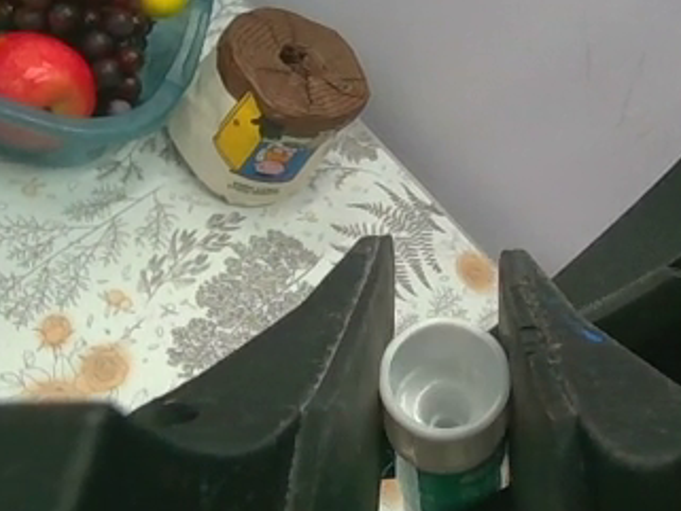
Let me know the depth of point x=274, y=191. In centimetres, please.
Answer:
65.9
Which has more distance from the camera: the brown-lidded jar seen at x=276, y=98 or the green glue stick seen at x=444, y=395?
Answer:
brown-lidded jar
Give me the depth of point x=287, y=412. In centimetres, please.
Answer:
7.9
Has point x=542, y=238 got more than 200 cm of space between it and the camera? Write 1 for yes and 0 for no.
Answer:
0
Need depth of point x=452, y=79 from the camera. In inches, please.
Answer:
28.8
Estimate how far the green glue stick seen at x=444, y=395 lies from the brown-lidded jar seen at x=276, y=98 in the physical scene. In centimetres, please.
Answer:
48.0
